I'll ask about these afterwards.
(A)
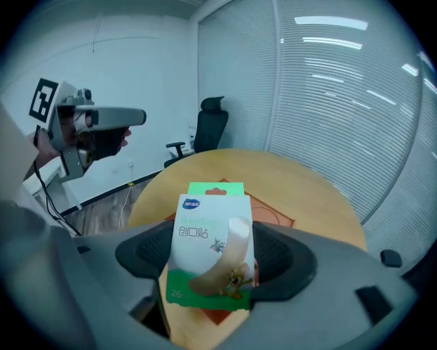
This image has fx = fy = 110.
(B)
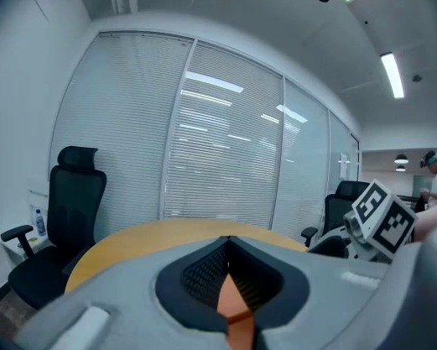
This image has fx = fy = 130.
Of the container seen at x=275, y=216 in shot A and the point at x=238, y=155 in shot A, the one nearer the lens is the container seen at x=275, y=216 in shot A.
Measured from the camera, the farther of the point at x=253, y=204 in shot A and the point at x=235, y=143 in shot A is the point at x=235, y=143 in shot A.
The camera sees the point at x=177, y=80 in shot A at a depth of 120 cm.
